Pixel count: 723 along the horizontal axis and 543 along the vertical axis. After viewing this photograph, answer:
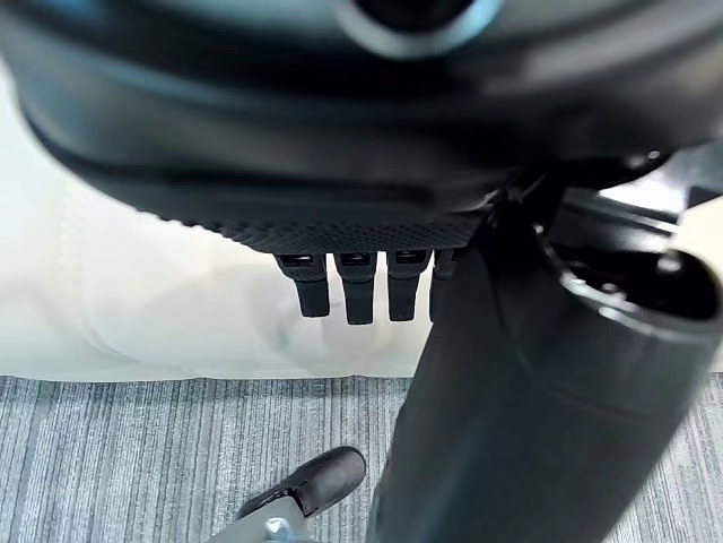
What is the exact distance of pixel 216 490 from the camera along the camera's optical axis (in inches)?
22.33

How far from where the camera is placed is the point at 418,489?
0.276 ft

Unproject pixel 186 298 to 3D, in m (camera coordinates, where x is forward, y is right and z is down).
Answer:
(0.249, -0.139, 0.010)

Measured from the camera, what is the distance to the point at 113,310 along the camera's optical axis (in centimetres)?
24.5

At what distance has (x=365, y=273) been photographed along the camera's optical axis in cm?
13.0

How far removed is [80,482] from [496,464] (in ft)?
2.47

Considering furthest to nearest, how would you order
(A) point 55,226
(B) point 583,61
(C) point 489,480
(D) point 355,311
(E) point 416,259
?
(A) point 55,226 > (D) point 355,311 > (E) point 416,259 > (C) point 489,480 > (B) point 583,61

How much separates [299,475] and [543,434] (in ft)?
1.78

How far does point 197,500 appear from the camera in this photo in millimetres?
562

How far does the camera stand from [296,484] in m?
0.49

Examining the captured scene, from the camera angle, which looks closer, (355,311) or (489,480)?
(489,480)

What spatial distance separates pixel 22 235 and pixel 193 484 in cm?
50.4

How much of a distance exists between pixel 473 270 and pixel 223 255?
8.61 inches

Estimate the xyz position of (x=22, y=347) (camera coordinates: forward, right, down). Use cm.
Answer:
(24.4, -25.7, 4.6)

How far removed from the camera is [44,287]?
235 mm

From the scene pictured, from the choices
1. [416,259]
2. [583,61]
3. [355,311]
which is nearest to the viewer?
[583,61]

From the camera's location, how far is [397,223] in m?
0.07

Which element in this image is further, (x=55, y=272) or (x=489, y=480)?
(x=55, y=272)

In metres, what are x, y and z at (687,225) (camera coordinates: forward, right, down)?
(0.285, 0.259, -0.049)

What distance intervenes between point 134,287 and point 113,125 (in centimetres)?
23.2

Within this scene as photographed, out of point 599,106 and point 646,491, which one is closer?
point 599,106

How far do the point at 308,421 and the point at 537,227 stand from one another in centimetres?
61.4

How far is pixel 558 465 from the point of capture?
61mm
